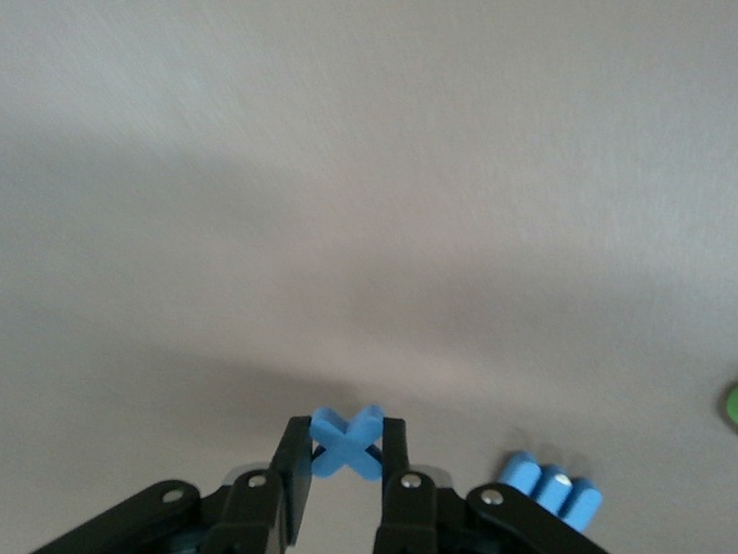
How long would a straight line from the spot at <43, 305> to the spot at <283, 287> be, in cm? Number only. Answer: 9.2
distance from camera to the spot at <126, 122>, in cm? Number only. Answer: 16.5
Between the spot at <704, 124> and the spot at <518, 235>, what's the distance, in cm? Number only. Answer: 7.3
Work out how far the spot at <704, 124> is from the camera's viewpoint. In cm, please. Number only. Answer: 16.0
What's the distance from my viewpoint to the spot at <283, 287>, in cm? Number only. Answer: 17.3
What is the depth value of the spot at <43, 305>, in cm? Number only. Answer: 17.7
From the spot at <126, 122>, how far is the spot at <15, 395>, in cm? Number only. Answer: 11.6
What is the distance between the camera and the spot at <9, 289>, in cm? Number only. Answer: 17.6
